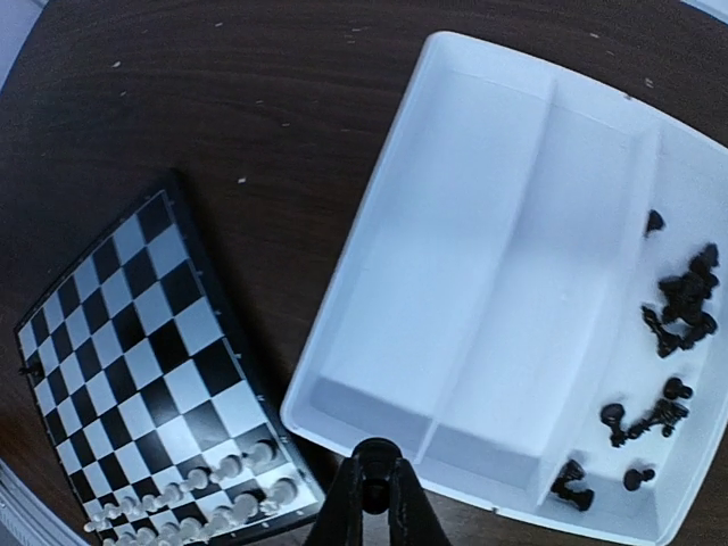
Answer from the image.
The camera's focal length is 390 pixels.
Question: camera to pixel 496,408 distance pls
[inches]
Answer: Approx. 8.8 inches.

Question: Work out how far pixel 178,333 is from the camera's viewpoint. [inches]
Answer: Approx. 10.0 inches.

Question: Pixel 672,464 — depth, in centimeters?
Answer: Approx. 18.6 centimeters.

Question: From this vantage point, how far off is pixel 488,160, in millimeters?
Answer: Approx. 242 millimeters.

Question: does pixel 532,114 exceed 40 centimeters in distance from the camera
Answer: Nope.

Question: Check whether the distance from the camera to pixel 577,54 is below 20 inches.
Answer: Yep.

